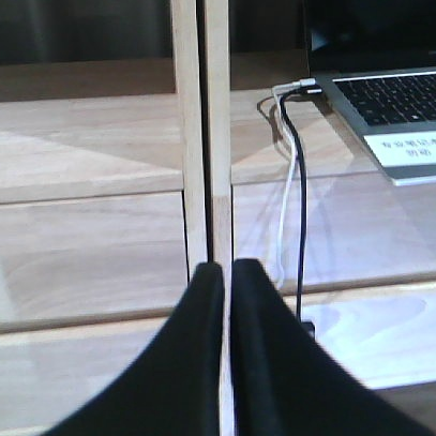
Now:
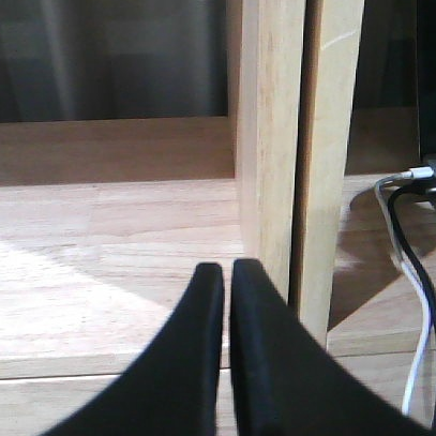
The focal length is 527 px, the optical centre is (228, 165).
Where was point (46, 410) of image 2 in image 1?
[45, 227]
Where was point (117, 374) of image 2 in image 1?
[92, 196]
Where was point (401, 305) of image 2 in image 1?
[281, 152]
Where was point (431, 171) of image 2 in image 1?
[314, 81]
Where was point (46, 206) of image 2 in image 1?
[35, 112]
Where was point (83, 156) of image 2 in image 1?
[59, 84]
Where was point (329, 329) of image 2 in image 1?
[231, 165]
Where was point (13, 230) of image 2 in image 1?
[12, 125]
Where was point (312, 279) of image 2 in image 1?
[215, 124]
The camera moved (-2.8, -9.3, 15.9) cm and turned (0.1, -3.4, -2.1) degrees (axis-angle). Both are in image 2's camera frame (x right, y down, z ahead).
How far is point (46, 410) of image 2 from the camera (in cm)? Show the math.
In image 1: (45, 227)
Lens distortion: small
Without the rotation = (45, 227) rotated by (-0.1, 3.4, 2.1) degrees = (77, 221)
Parallax in y = 221 - 410 = -189 px
Pixels from centre = 221 - 165 = 56 px
Depth = (focal length * move down - pixels from centre * move ahead) / parallax = (527 * (-9.3) - 56 * 15.9) / (-189) = (-4901.1 - 890.4) / (-189) = -5791.5 / (-189) = 30.6 cm
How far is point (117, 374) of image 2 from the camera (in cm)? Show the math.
In image 1: (92, 196)
Lens distortion: small
Without the rotation = (92, 196) rotated by (-0.1, 3.4, 2.1) degrees = (124, 192)
Parallax in y = 192 - 374 = -182 px
Pixels from centre = 192 - 165 = 27 px
Depth = (focal length * move down - pixels from centre * move ahead) / parallax = (527 * (-9.3) - 27 * 15.9) / (-182) = (-4901.1 - 429.3) / (-182) = -5330.4 / (-182) = 29.3 cm
